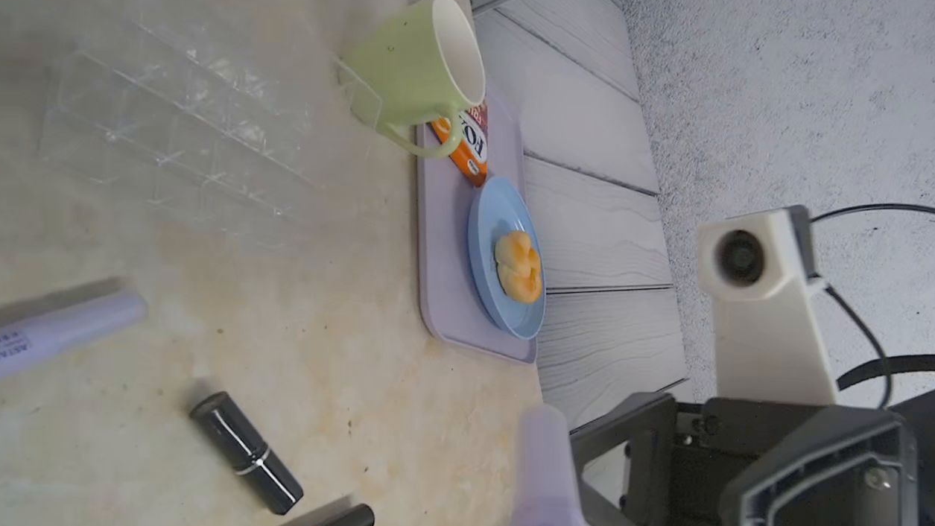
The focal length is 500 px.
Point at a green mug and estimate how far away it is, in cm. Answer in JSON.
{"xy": [422, 68], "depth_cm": 39.0}
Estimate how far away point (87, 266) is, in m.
0.232
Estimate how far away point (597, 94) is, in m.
0.757
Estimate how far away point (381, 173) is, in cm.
46.1
